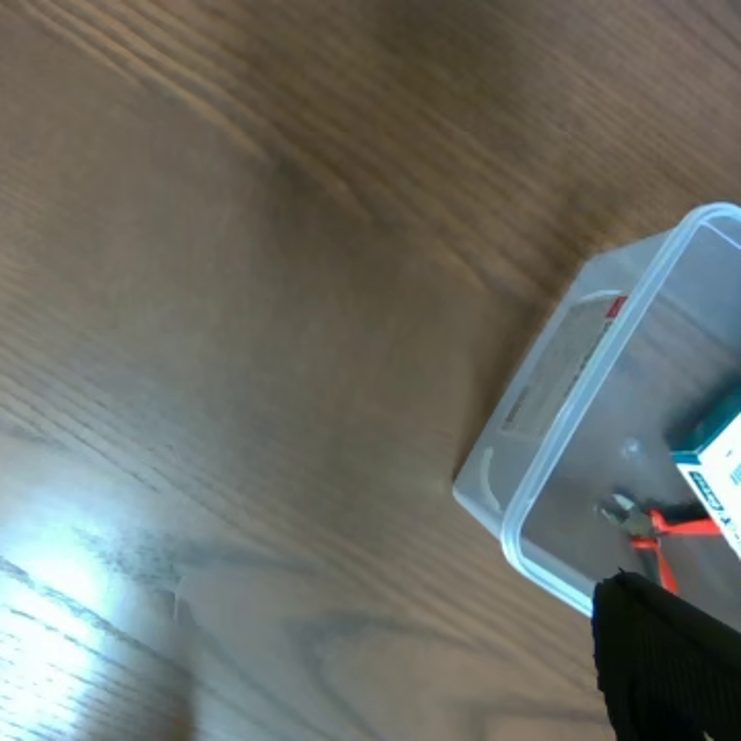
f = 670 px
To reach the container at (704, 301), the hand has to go right.
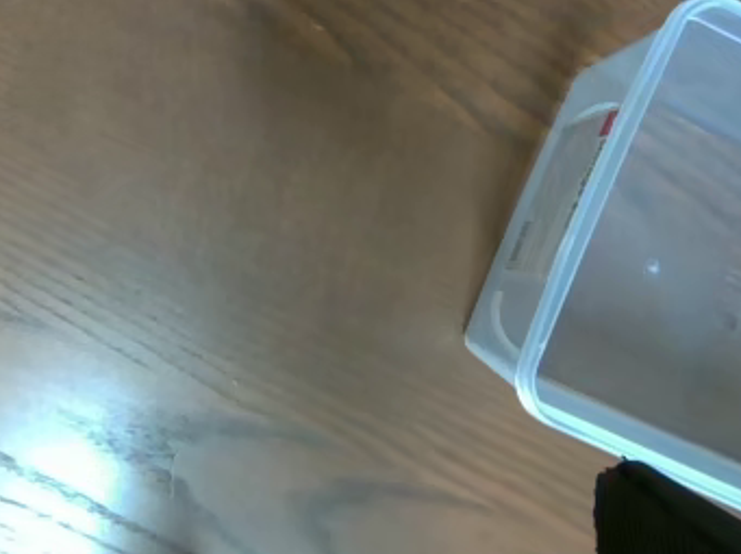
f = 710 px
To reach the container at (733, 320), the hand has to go right.
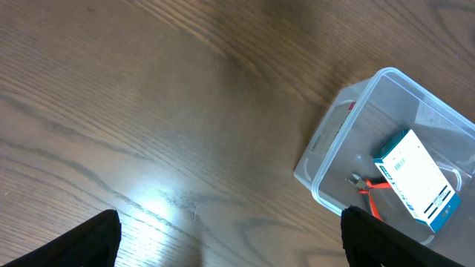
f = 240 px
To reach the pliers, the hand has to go right.
